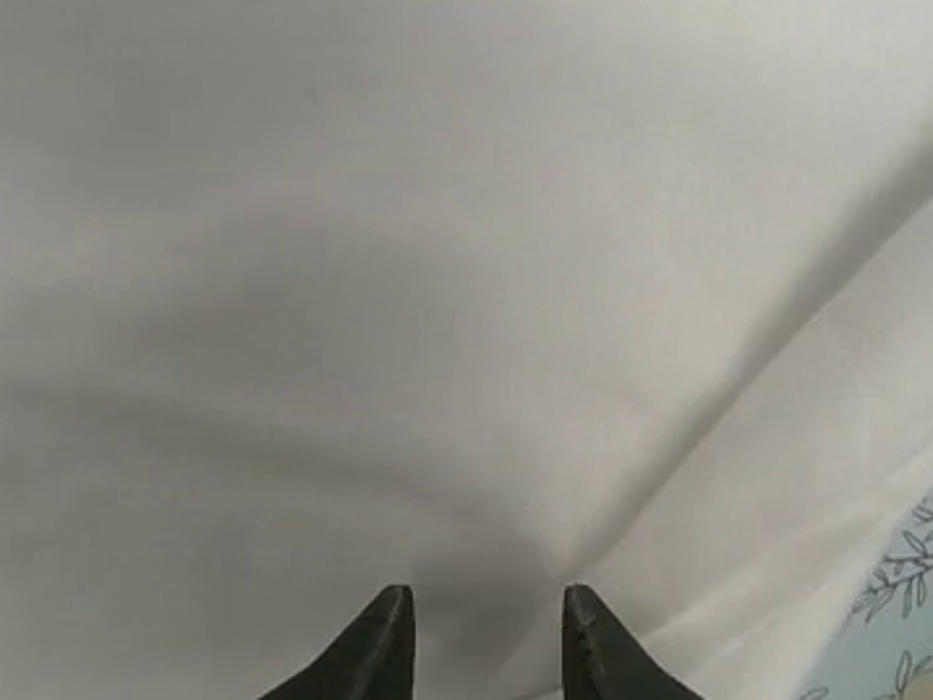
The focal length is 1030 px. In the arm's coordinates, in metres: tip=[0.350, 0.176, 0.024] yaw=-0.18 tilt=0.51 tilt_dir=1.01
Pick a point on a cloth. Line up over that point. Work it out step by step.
Cloth: at (199, 241)
Spot straight below the gripper: (473, 578)
Offset right in the picture ≈ -0.035 m
Offset up in the picture ≈ 0.053 m
Picture right, in the arm's axes = (cos(yaw), sin(yaw)) = (cos(-0.18), sin(-0.18)) = (0.984, -0.179)
Picture up, in the arm's axes = (-sin(yaw), cos(yaw)) = (0.179, 0.984)
Move = offset right × picture right + offset up × picture up = -0.035 × (0.984, -0.179) + 0.053 × (0.179, 0.984) = (-0.025, 0.058) m
Goal = tip + move = (0.350, 0.176) + (-0.025, 0.058) = (0.325, 0.234) m
Length of the move = √((-0.025)² + 0.058²) = 0.063 m
Lined up already (within 0.02 m)? 0.063 ≥ 0.02, so no
